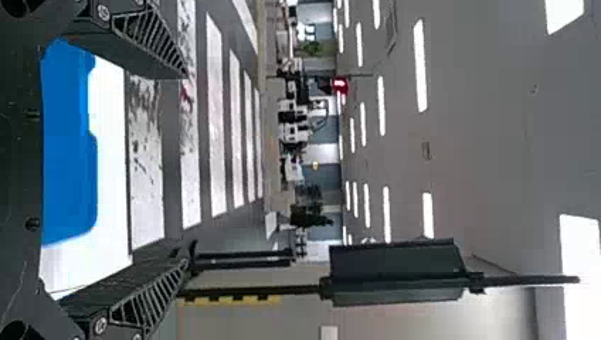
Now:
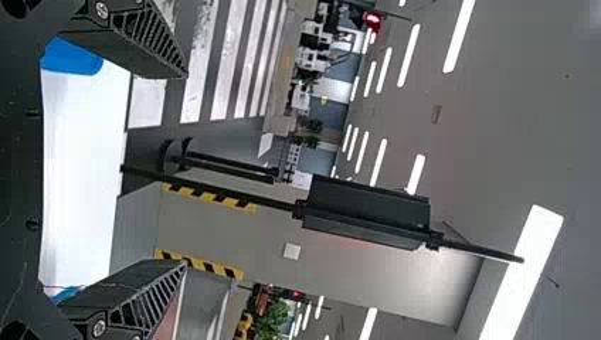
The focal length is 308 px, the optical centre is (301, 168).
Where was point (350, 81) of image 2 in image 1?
[335, 141]
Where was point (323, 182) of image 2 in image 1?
[341, 251]
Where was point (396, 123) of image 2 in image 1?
[391, 169]
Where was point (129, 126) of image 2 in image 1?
[133, 247]
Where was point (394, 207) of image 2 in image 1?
[422, 259]
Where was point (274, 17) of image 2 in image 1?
[250, 106]
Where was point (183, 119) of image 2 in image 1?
[186, 224]
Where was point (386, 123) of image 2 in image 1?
[382, 171]
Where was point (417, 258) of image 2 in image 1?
[463, 306]
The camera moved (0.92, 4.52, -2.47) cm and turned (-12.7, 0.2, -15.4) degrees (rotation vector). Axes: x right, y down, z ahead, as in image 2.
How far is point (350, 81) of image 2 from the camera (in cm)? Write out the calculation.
Match in image 1: (335, 141)
Lens distortion: small
Without the rotation = (335, 141) rotated by (12.7, -0.2, 15.4) degrees = (351, 81)
Parallax in x = 351 - 350 = 1 px, too small to triangulate
Depth by eye ~ 1190.3 cm
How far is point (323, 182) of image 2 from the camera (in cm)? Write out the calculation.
Match in image 1: (341, 251)
Lens distortion: small
Without the rotation = (341, 251) rotated by (12.7, -0.2, 15.4) degrees = (325, 189)
Parallax in y = 189 - 182 = 7 px, too small to triangulate
Depth by eye ~ 176.7 cm
